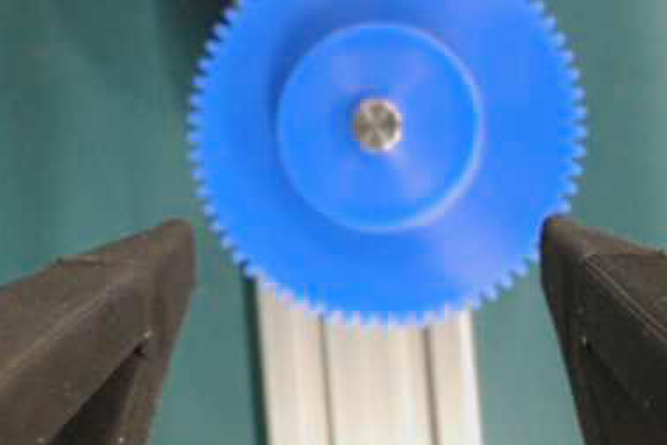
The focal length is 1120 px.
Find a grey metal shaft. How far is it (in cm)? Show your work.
Position in the image: (376, 120)
Opposite edges: (377, 99), (377, 150)
Size in the image = 150 − 99 = 51 px
Actual size ≈ 1.3 cm
Depth = focal length × actual size ÷ size in the image = 1120 × 1.3 ÷ 51 = 28.5 cm
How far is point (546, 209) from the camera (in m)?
0.29
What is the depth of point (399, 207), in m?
0.28
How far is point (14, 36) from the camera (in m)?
0.38
